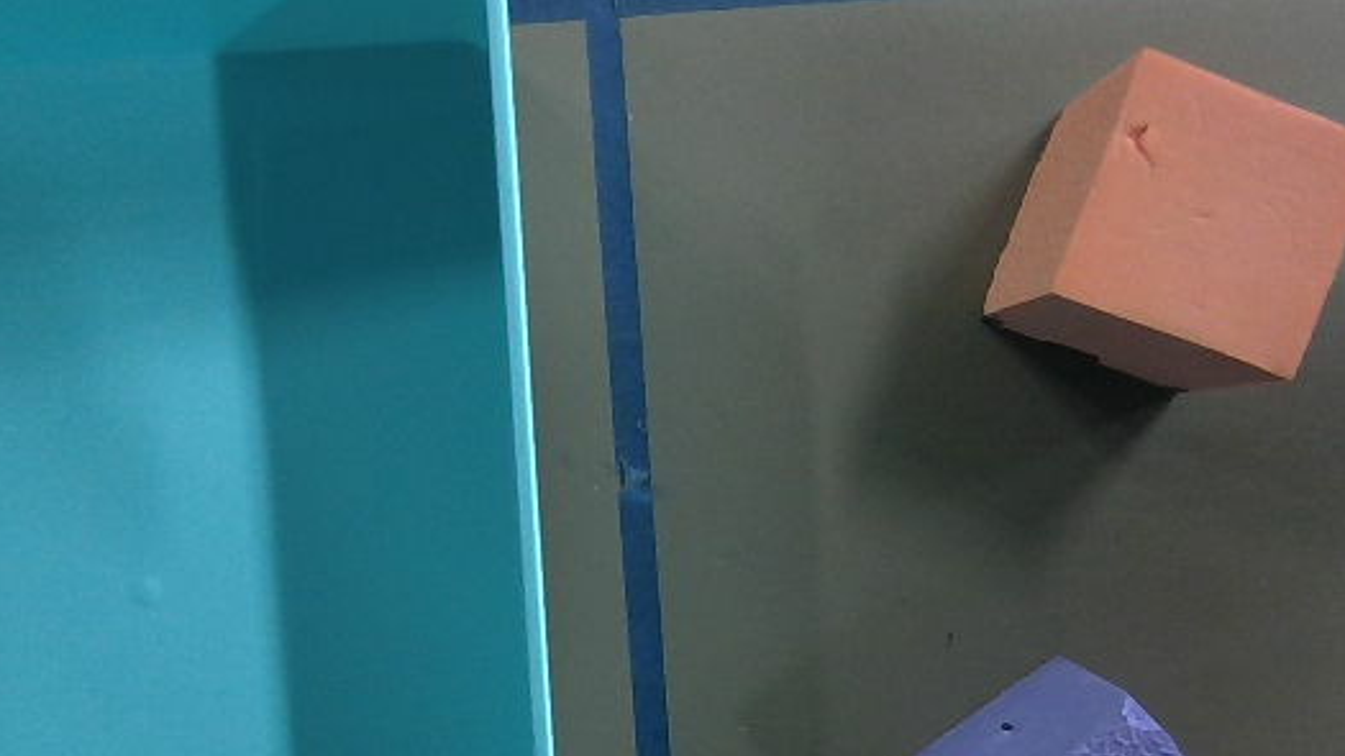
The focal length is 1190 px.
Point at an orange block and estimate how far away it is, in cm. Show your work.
Location: (1192, 203)
Endpoints: (1035, 171), (1328, 286)
Size in the image = sqrt((1328 - 1035)^2 + (286 - 171)^2) = 315 px
Physical size: about 8.0 cm
Depth = focal length * physical size / size in the image = 1190 * 8.0 / 315 = 30.2 cm
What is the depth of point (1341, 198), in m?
0.281
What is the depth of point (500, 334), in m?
0.340
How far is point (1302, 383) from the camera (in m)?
0.341
